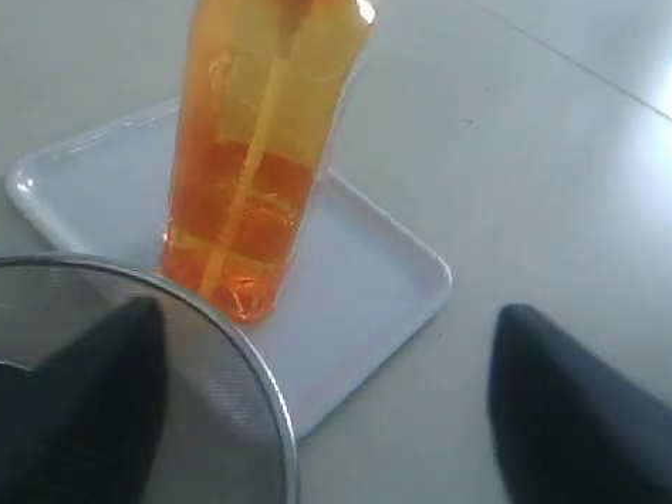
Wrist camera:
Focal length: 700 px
What's the z-distance of the bottle from the camera? I need it in inches. (Use 'unknown' if it's out of view.)
12.9in
Locate the tray and estimate the distance from the camera (inches). (Use 'unknown' if it's out of view.)
column 367, row 284, 18.8in
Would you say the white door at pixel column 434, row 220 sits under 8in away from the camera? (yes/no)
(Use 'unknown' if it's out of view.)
unknown
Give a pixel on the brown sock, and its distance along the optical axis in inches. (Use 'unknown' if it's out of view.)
unknown
